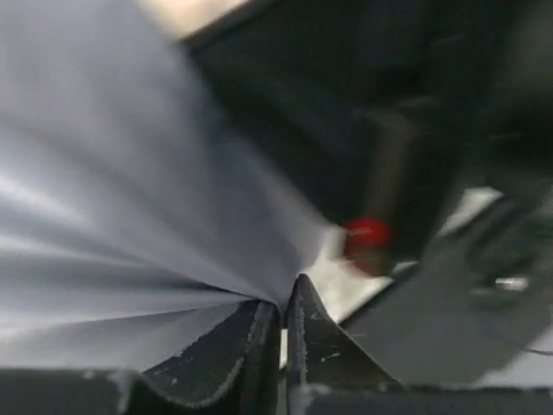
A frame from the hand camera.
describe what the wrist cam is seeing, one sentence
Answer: A blurry close-up of dark gripper fingers at the bottom edge against a big sheet of fabric, with a cluttered, out-of-focus background on the right.
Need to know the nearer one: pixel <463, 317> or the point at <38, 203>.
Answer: The point at <38, 203>.
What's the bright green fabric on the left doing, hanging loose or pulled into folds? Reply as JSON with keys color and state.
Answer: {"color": "pale grey, not bright green", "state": "pulled into folds that converge at the gripper tips"}
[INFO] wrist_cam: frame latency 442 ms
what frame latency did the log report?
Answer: 442 ms
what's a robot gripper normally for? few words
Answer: grasping and holding objects
